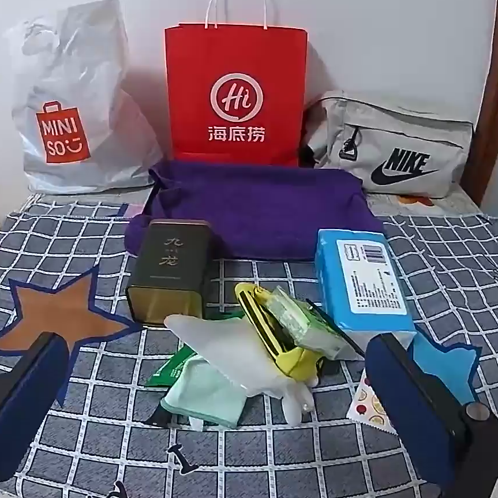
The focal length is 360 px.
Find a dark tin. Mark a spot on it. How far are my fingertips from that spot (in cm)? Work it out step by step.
Where the fingertips would meet: at (217, 327), depth: about 13.1 cm
Dark tin: at (172, 270), depth: about 36.6 cm
Ahead = object depth - fingertip depth = 36.6 - 13.1 = 23.5 cm
Right of the fingertips: about -4.7 cm
Down from the fingertips: about 0.2 cm
Distance = sqrt(ahead^2 + right^2 + down^2) = sqrt(23.5^2 + (-4.7)^2 + 0.2^2) = 24.0 cm
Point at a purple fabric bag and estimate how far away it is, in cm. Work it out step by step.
Position in the image: (258, 203)
Edge pixels: (143, 207), (375, 216)
Span in pixels = sqrt((375 - 143)^2 + (216 - 207)^2) = 232 px
Physical span: about 35.2 cm
Depth = focal length * physical span / span in pixels = 360 * 35.2 / 232 = 54.6 cm
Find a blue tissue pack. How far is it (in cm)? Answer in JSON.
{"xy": [362, 281], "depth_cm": 35.8}
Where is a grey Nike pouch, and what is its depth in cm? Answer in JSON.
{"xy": [396, 149], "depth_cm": 56.9}
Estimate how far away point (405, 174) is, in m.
0.587
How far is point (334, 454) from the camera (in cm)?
26.3
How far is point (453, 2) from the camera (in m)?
0.507
